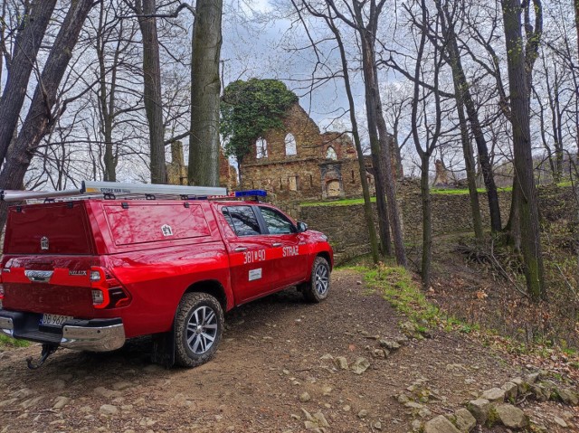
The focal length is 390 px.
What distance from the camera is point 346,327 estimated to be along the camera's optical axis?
5641 mm

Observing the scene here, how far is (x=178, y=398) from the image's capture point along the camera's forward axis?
347 cm

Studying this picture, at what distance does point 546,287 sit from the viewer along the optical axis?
9.95m

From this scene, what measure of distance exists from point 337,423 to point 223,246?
229cm

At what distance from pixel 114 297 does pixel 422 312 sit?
523 centimetres

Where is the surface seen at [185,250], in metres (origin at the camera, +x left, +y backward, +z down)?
(1.12, -4.14, 0.37)

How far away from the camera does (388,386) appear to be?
13.4 feet

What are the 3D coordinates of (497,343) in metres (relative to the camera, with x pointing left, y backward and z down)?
(-3.09, -5.74, 1.90)

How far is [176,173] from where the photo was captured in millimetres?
24938

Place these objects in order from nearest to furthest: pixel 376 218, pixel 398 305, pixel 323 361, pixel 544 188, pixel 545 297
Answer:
1. pixel 323 361
2. pixel 398 305
3. pixel 545 297
4. pixel 544 188
5. pixel 376 218

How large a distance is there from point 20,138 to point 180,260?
12.1 ft

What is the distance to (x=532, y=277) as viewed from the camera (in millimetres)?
9391

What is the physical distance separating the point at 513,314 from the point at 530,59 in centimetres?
758

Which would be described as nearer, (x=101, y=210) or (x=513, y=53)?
(x=101, y=210)

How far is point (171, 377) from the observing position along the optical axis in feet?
12.6

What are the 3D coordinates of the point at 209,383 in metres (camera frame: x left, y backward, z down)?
(0.78, -3.76, 1.63)

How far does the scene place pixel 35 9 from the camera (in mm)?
6016

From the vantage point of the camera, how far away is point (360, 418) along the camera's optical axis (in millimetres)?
3477

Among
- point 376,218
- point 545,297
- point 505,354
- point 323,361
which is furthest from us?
point 376,218

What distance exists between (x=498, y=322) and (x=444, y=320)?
1.98 m

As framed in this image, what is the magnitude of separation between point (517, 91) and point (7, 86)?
10.8m

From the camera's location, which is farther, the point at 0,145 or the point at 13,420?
the point at 0,145

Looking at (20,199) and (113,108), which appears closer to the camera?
(20,199)
